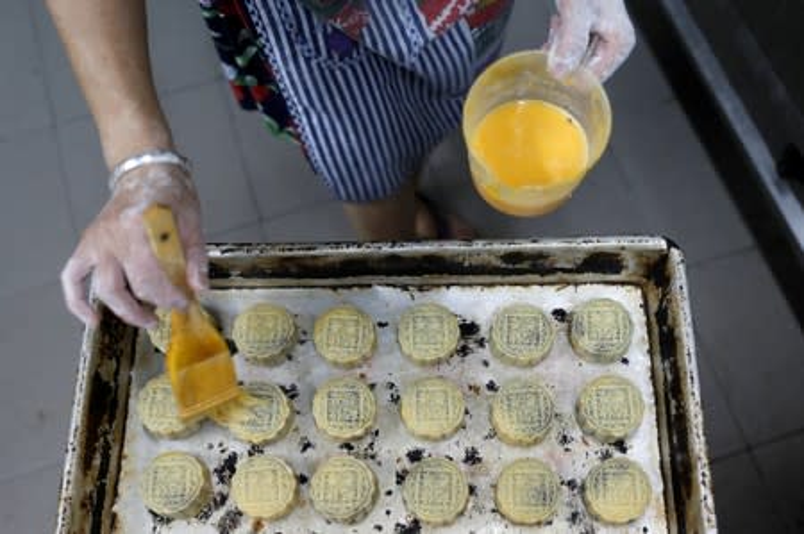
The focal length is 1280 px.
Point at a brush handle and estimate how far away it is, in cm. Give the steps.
Position in the image: (167, 245)
Edges: (152, 206), (188, 295)
Size in pixels = sqrt((188 - 152)**2 + (295 - 206)**2) = 96 px
True size ~ 8.5 cm
Depth = focal length * true size / size in pixels = 1280 * 8.5 / 96 = 113.3 cm
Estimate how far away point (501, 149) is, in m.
1.326
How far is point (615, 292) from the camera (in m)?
1.361
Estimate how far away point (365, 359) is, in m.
1.348
